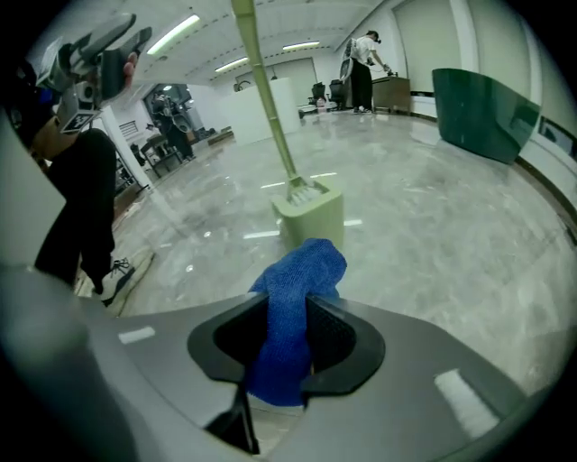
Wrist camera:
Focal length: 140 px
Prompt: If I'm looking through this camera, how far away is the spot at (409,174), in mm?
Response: 340 millimetres.

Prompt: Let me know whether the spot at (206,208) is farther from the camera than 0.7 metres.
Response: No.

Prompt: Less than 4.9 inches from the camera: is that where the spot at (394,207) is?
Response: No.

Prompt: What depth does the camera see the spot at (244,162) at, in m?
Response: 0.79 metres.

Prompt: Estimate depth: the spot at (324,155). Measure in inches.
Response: 22 inches.

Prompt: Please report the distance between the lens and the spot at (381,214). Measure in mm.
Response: 260 millimetres.

